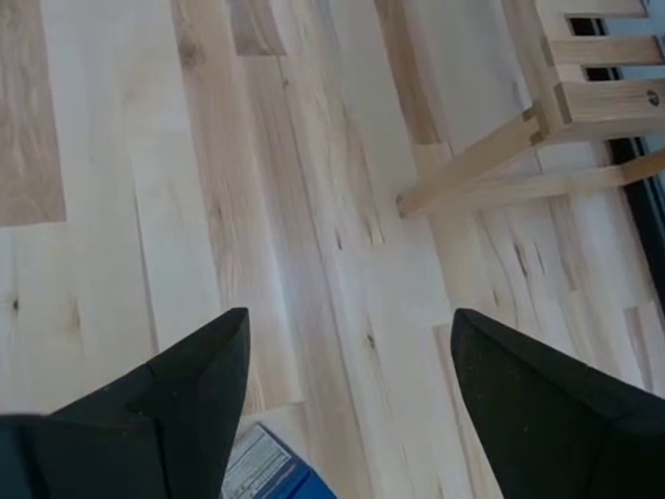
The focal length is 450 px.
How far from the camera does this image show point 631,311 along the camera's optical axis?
421mm

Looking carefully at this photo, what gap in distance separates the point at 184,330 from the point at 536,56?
0.25m

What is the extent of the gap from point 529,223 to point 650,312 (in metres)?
0.15

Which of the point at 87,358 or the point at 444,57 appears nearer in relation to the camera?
the point at 87,358

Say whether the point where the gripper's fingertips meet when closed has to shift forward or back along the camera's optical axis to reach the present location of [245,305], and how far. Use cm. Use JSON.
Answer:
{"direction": "forward", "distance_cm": 19.6}

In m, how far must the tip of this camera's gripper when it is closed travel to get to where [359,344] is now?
0.22

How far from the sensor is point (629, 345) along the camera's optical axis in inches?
16.21

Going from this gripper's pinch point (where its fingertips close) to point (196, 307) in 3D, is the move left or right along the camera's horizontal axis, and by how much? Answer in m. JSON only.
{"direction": "left", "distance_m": 0.097}

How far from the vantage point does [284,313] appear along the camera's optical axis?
313 millimetres

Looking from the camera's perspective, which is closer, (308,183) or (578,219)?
(308,183)

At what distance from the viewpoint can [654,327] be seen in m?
0.43

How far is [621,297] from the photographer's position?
421 mm

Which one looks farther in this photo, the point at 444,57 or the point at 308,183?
the point at 444,57

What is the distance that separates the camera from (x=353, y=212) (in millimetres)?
348

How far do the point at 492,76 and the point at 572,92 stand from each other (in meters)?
0.24

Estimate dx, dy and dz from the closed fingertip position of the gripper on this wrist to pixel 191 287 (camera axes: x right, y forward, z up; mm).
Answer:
(-100, 187, -6)

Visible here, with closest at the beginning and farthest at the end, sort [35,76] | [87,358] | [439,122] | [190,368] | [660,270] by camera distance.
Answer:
1. [190,368]
2. [87,358]
3. [35,76]
4. [439,122]
5. [660,270]

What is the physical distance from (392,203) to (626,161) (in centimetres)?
25.6

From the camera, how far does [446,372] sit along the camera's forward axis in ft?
1.14

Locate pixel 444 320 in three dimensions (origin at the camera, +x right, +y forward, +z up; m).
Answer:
(0.087, 0.354, -0.056)

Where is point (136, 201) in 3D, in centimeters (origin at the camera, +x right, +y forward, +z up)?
(-13.2, 29.5, 3.2)

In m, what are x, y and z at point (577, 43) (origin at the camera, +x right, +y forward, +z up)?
(0.117, 0.218, 0.099)

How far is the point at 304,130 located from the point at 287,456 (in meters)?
0.24

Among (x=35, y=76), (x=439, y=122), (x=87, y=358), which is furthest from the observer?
(x=439, y=122)

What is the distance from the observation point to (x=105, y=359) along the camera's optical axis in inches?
10.60

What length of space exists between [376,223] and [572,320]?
0.20 metres

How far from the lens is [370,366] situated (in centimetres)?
32.7
